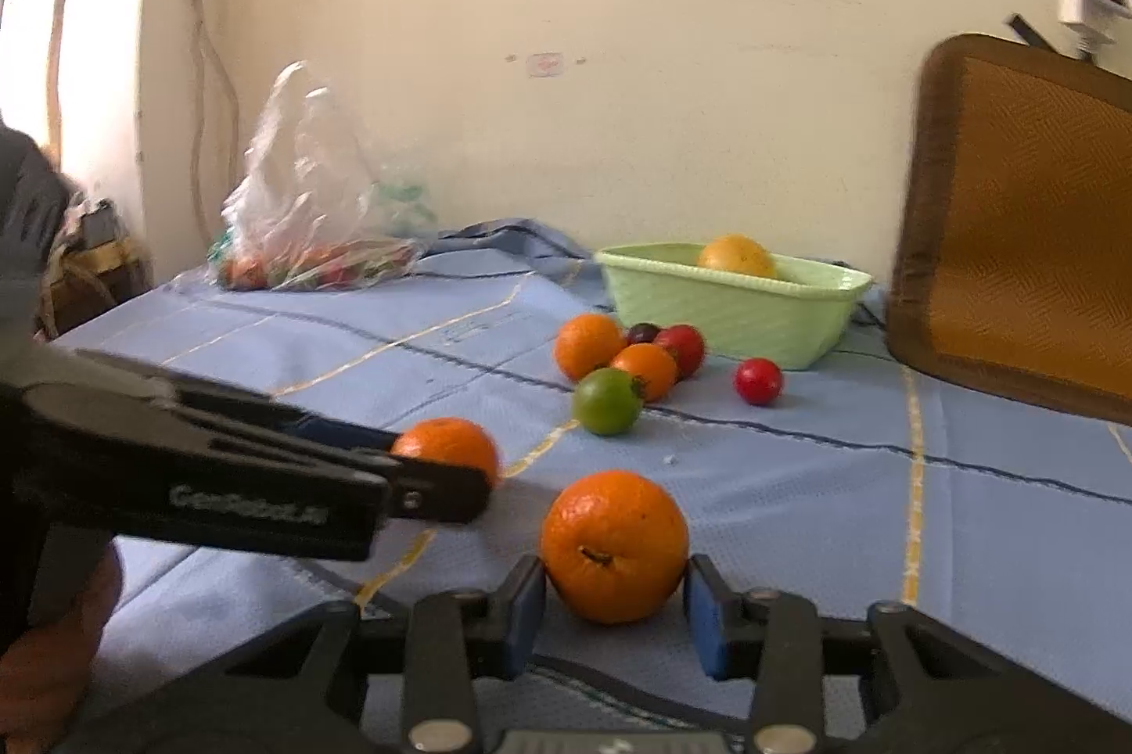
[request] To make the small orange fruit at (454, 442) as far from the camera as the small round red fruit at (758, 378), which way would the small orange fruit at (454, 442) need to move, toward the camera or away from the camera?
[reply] away from the camera
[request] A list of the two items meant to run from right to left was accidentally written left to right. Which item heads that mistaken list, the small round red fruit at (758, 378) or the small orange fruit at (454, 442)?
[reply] the small orange fruit
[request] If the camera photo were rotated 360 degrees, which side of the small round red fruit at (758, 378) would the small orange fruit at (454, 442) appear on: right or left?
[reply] left
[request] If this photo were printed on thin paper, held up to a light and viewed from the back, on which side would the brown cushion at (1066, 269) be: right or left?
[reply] left
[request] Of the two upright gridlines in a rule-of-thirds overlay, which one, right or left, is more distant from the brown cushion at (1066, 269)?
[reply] left
